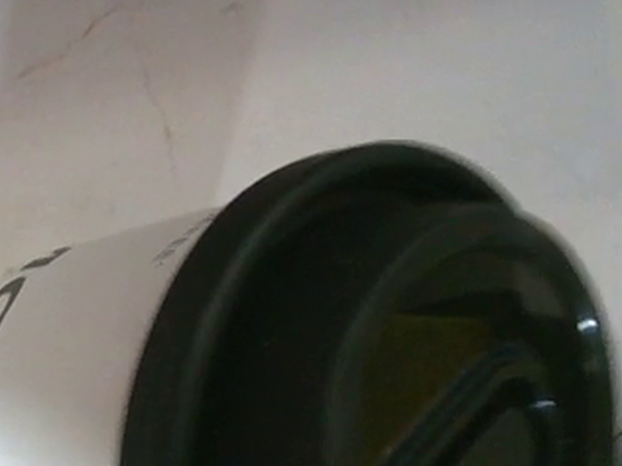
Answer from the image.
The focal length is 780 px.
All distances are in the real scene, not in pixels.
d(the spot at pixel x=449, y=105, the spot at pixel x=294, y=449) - 23.9 cm
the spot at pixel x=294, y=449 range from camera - 8.0 cm
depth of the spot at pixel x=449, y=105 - 30.2 cm
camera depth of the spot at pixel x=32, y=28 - 18.9 cm
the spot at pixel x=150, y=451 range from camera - 8.2 cm
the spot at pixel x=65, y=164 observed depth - 19.3 cm
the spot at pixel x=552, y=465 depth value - 11.0 cm
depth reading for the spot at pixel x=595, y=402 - 11.5 cm
